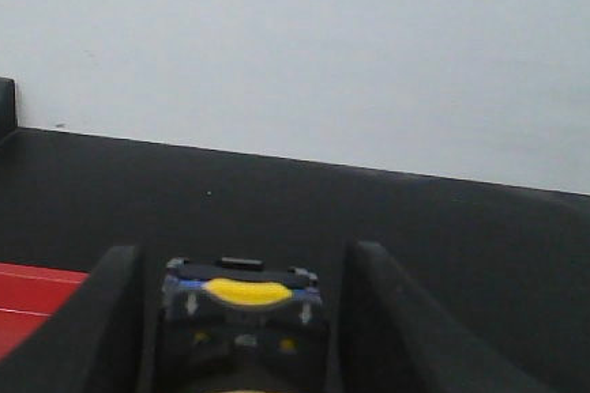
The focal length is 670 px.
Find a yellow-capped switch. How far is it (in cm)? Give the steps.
Position in the image: (251, 294)
Edges: (204, 289), (290, 296)
Size in the image = sqrt((290 - 204)^2 + (296 - 289)^2) = 86 px
Actual size ≈ 1.4 cm
Depth = focal length * actual size / size in the image = 670 * 1.4 / 86 = 10.9 cm
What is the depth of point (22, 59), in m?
0.886
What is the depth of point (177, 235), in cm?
69.1
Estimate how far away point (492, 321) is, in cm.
60.9
